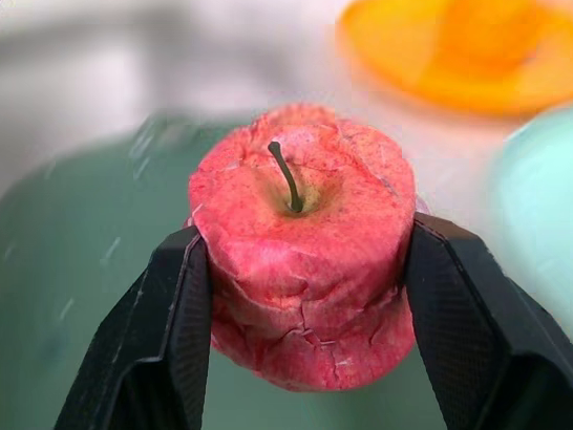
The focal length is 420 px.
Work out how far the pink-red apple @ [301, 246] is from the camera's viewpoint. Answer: Around 7.9 cm.
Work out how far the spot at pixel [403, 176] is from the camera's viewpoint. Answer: Around 9.6 cm.
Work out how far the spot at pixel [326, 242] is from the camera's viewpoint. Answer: Around 8.1 cm.
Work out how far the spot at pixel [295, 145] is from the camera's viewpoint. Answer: Around 10.6 cm.
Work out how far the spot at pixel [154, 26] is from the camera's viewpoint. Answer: Around 35.6 cm.
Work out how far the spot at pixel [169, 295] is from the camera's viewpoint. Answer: Around 6.7 cm.
